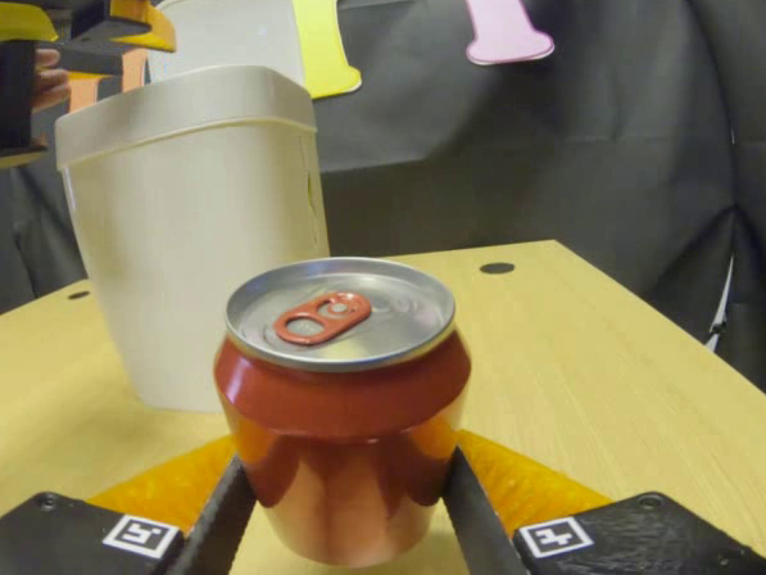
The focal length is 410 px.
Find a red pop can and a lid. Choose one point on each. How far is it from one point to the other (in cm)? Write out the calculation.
Red pop can: at (340, 370), depth ≈ 7.8 cm
Lid: at (329, 315), depth ≈ 9.6 cm
Gap in the image plane ≈ 1.0 cm
Depth gap = 9.6 - 7.8 = 1.8 cm
Straight-line distance = √(gap in the image plane² + depth gap²) = √(1.0² + 1.8²) = 2.1 cm
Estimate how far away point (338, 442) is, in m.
0.078
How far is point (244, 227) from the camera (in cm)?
27.9
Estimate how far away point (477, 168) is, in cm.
71.2
